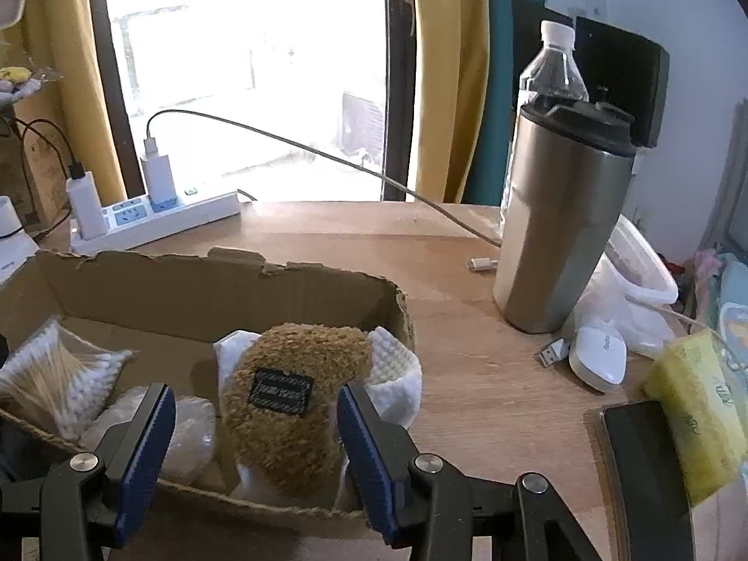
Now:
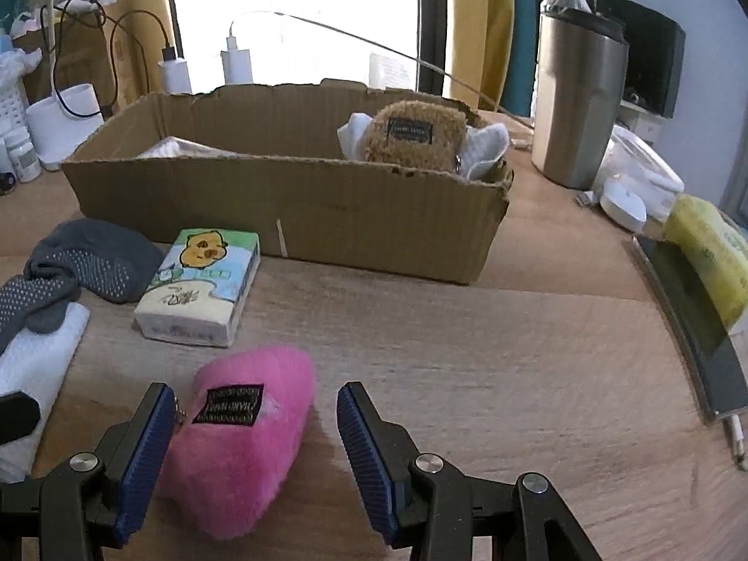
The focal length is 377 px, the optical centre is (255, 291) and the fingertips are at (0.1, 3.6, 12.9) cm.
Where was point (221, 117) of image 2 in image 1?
[109, 284]
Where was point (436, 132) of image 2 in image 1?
[318, 392]
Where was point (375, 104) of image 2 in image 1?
[273, 285]
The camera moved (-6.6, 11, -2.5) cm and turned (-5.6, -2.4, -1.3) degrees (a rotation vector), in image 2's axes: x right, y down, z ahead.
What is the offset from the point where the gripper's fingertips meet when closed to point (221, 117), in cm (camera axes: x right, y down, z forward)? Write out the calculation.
Match in image 1: (109, 284)
Lens distortion: too large to triangulate
Depth ≈ 28.4 cm
Right of the camera ≈ -2.7 cm
Down from the camera ≈ -14.2 cm
From the fingertips = (right, down, depth) - fingertips = (-2.7, -14.2, 28.4) - (0.1, 3.6, 12.9) = (-2.8, -17.8, 15.5) cm
Between the fingers? no
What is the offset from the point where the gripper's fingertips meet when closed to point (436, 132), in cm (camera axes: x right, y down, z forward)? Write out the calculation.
Match in image 1: (318, 392)
Lens distortion: too large to triangulate
Depth ≈ 17.1 cm
Right of the camera ≈ 9.7 cm
Down from the camera ≈ -8.5 cm
From the fingertips = (right, down, depth) - fingertips = (9.7, -8.5, 17.1) - (0.1, 3.6, 12.9) = (9.6, -12.1, 4.2) cm
Between the fingers? no
